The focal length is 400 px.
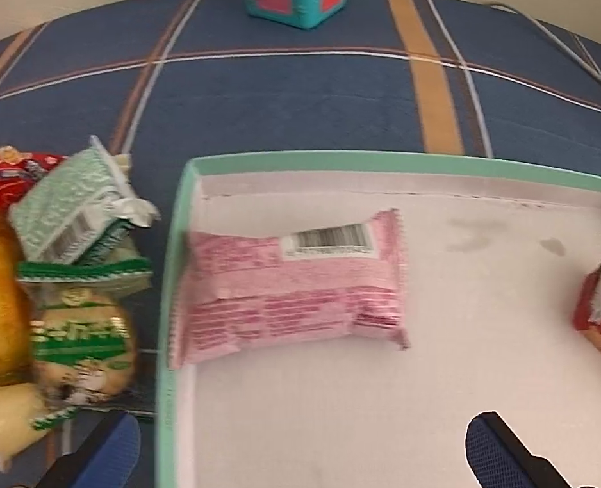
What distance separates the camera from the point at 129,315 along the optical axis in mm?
182

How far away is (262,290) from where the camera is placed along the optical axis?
0.487 feet

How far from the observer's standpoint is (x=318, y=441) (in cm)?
15.4

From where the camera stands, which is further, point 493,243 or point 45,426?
point 493,243

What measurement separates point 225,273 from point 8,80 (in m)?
0.359

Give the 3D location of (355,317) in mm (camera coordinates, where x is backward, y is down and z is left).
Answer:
(-154, 29, -22)

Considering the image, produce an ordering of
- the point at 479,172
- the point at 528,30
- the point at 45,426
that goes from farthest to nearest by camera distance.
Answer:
the point at 528,30 → the point at 479,172 → the point at 45,426

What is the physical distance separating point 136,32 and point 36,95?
10.8 centimetres

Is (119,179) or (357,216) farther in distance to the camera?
(357,216)

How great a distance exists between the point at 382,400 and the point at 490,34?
1.164 ft

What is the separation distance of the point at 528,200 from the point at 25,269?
0.282 m

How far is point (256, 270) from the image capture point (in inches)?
5.94

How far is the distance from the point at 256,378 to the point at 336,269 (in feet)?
0.204

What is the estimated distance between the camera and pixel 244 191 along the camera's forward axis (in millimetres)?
212

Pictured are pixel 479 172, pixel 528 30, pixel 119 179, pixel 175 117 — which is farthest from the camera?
pixel 528 30

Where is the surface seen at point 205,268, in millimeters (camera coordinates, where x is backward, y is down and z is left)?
(-154, 9, 38)

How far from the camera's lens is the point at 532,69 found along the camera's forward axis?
29.2 cm

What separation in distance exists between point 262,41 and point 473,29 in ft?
0.673

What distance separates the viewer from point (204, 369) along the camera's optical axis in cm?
16.9

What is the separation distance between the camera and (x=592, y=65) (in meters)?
0.322

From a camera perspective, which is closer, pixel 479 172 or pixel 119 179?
pixel 119 179

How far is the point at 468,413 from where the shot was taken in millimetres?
159

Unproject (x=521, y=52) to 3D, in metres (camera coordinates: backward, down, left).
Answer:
(-0.306, -0.194, -0.211)
